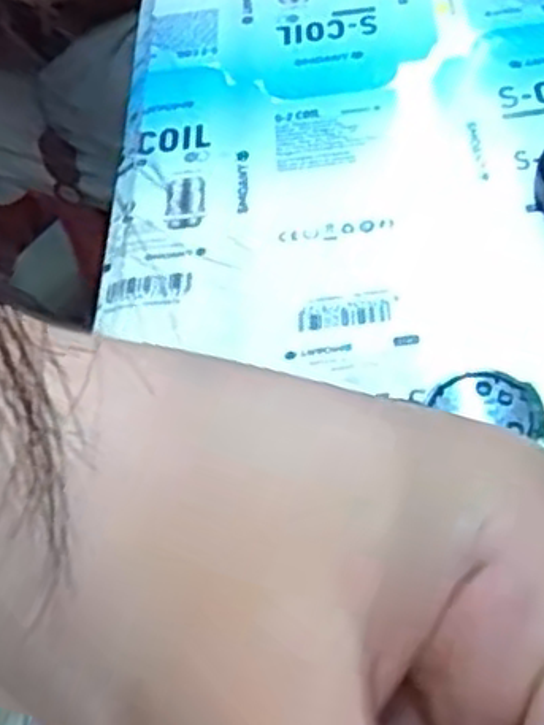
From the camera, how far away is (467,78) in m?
0.331

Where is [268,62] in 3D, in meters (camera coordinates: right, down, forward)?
(-0.002, -0.108, 0.351)

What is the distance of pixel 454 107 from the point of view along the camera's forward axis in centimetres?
32.5

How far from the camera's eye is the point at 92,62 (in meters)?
0.653

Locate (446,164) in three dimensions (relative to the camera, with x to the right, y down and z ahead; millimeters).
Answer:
(56, -63, 312)

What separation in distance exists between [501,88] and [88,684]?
27.0 cm

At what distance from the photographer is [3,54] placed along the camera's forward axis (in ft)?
1.940

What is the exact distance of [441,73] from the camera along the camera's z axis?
1.101 feet

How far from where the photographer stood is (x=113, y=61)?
2.122 feet

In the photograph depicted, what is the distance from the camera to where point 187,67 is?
358 millimetres

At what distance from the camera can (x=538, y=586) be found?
10.6cm

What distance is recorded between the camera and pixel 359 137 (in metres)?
0.326

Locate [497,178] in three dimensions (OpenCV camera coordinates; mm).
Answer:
(71, -58, 305)
